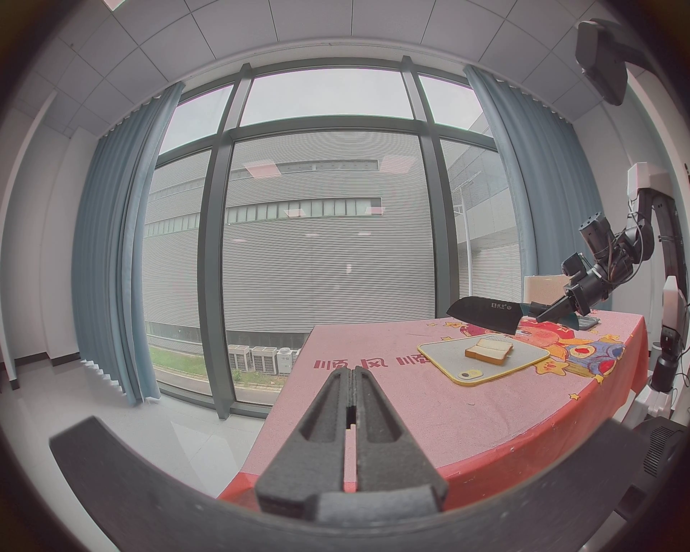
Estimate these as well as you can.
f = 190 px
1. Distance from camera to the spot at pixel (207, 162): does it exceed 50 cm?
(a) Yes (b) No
(a) Yes
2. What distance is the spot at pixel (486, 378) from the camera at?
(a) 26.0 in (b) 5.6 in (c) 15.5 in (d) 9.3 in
(d) 9.3 in
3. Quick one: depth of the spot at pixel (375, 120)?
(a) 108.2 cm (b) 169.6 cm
(a) 108.2 cm
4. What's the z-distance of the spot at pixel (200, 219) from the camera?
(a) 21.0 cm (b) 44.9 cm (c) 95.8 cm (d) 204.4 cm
(c) 95.8 cm
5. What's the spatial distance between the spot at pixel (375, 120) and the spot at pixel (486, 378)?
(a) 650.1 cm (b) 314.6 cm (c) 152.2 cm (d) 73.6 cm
(c) 152.2 cm
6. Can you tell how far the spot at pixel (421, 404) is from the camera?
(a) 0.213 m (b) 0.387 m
(a) 0.213 m
